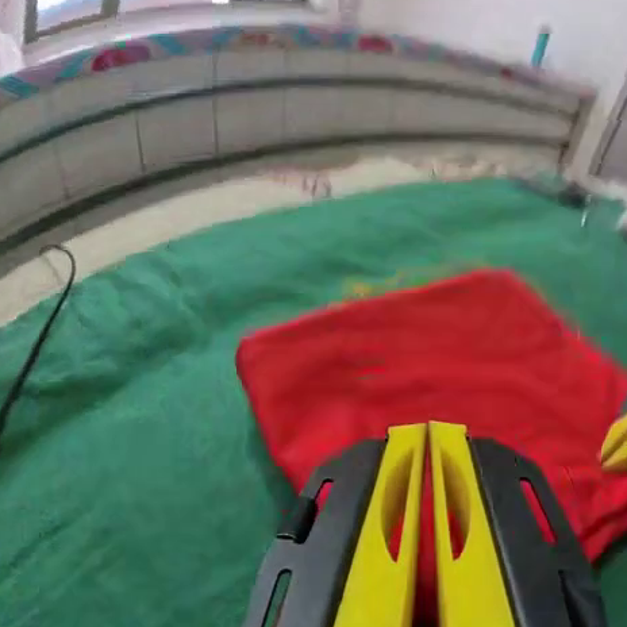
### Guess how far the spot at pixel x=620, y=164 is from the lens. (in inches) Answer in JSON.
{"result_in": 72.9}

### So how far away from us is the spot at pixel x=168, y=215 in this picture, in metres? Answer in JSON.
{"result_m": 0.624}

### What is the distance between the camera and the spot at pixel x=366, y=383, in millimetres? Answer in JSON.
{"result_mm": 263}

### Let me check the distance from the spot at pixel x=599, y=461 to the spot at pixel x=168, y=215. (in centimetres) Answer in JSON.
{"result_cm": 66.2}

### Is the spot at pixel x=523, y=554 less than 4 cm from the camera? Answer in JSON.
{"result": false}

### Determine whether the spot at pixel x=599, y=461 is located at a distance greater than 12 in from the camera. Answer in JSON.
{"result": false}

